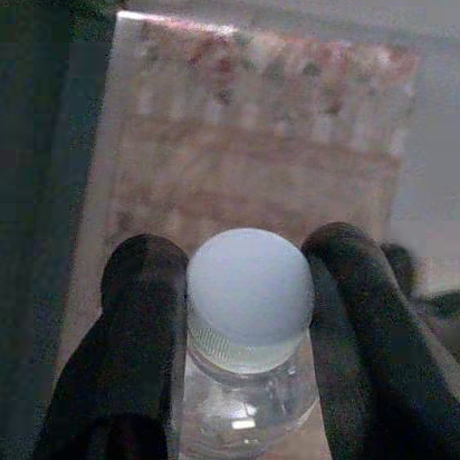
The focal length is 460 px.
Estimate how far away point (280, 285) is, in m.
0.09
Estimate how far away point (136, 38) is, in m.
0.67
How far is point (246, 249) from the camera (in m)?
0.10
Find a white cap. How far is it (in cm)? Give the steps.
Position in the image: (250, 288)
Opposite edges: (250, 229), (250, 372)
Apparent size = 372 - 229 = 143 px
Real size ~ 3.0 cm
Distance from the camera = focal length * real size / apparent size = 460 * 3.0 / 143 = 9.7 cm
